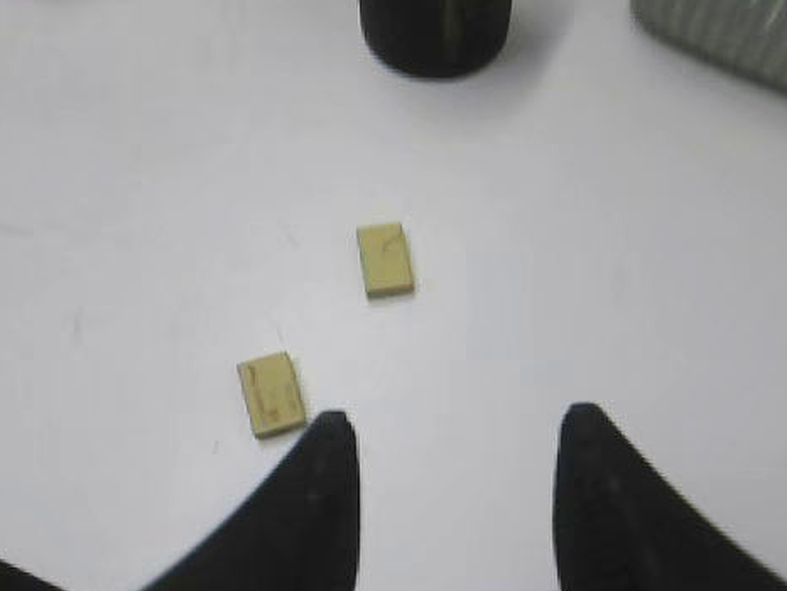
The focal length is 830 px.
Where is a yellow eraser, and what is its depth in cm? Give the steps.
Position in the image: (269, 379)
Endpoints: (262, 359), (281, 431)
Size in pixels = sqrt((281 - 262)**2 + (431 - 359)**2) = 74 px
Actual size ~ 3.2 cm
Distance = focal length * actual size / size in pixels = 830 * 3.2 / 74 = 35.9 cm
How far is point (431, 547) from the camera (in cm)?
32.0
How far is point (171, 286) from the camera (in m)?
0.365
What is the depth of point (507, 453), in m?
0.337
